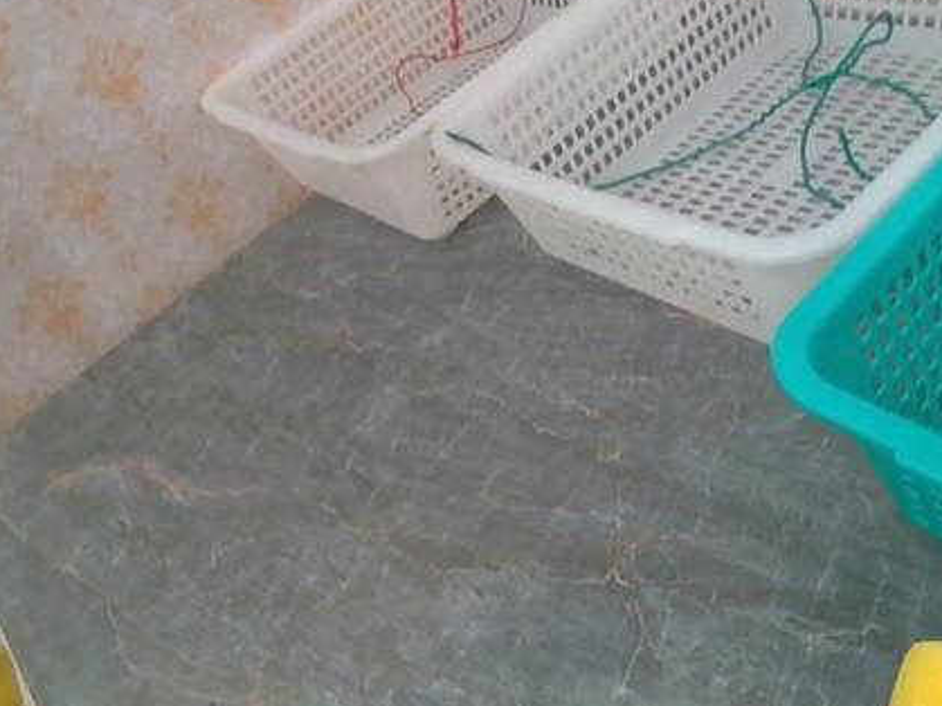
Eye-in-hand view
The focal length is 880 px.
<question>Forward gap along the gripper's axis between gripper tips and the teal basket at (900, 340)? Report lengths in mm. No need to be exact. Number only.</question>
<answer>243</answer>
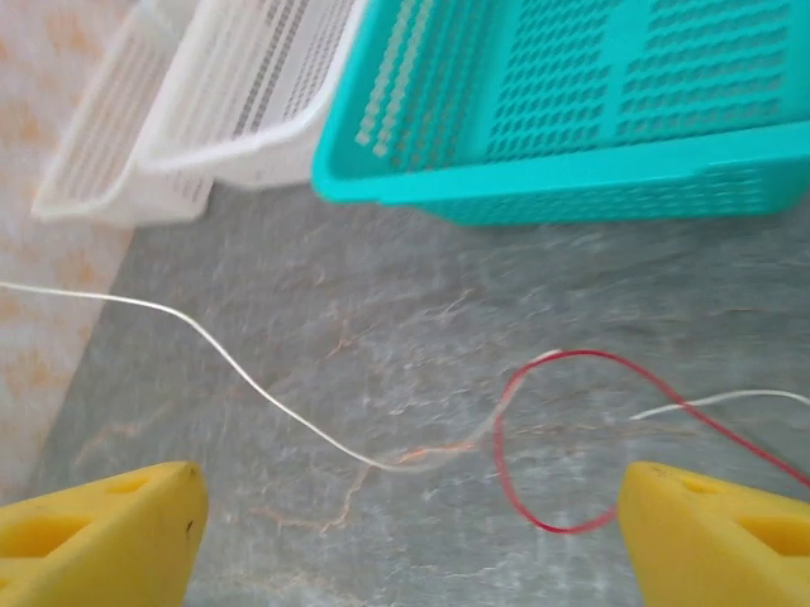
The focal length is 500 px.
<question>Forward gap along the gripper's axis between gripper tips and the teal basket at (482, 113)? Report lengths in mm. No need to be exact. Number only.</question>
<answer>318</answer>
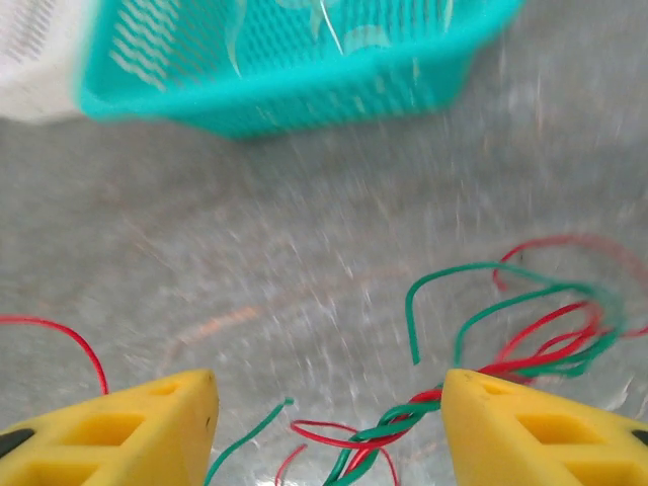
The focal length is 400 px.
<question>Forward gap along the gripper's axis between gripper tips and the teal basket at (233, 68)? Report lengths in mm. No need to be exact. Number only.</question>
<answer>300</answer>
